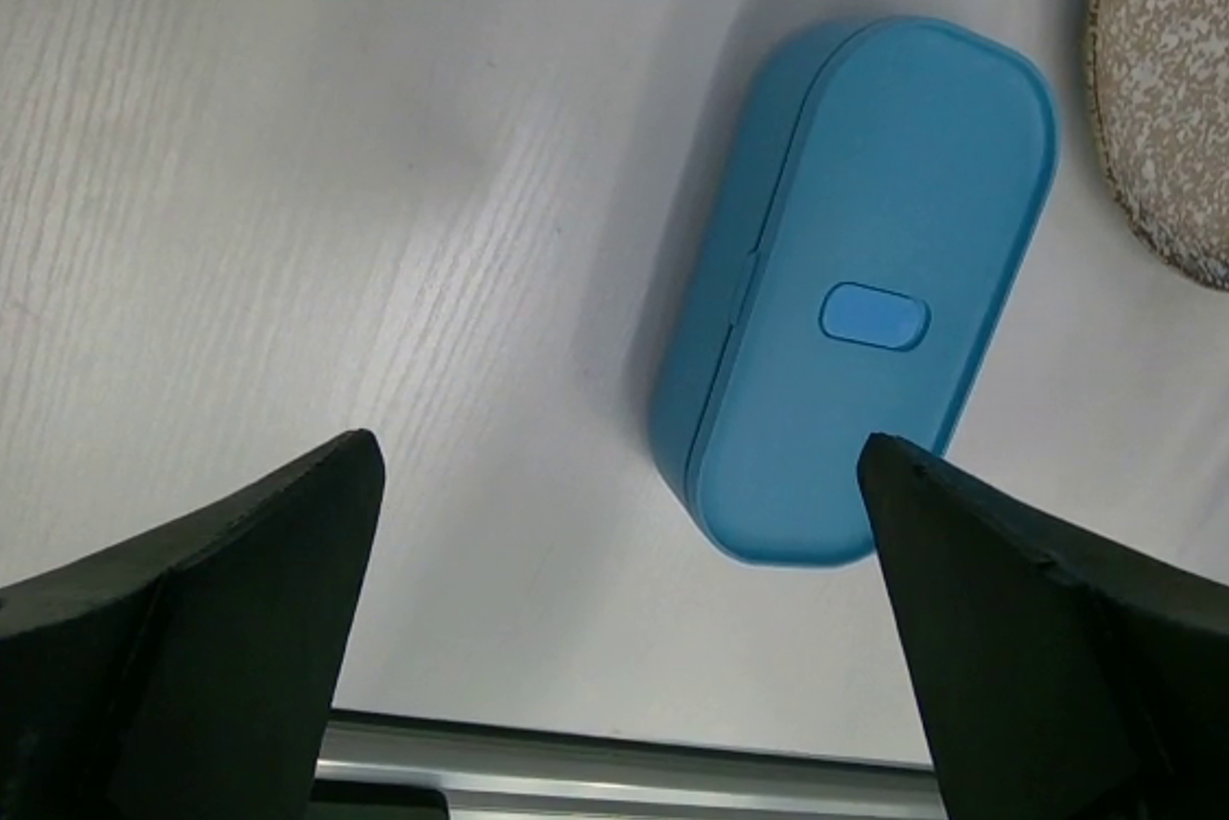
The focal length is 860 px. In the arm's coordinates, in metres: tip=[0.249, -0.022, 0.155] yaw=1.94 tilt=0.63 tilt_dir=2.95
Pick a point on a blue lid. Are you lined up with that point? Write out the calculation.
Blue lid: pixel (884, 259)
Going straight down, the gripper lands at: (467, 260)
Gap right in the picture ≈ 0.127 m
Gap up in the picture ≈ 0.001 m
Picture right, in the arm's axes = (cos(yaw), sin(yaw)) = (cos(1.94), sin(1.94)) = (-0.361, 0.933)
Picture up, in the arm's axes = (-sin(yaw), cos(yaw)) = (-0.933, -0.361)
Move = gap right · picture right + gap up · picture up = 0.127 · (-0.361, 0.933) + 0.001 · (-0.933, -0.361) = (-0.047, 0.118) m
Target = tip + move = (0.249, -0.022) + (-0.047, 0.118) = (0.202, 0.096) m
Distance to move = √((-0.047)² + 0.118²) = 0.127 m
Lined up (within 0.02 m)? 0.127 ≥ 0.02, so no
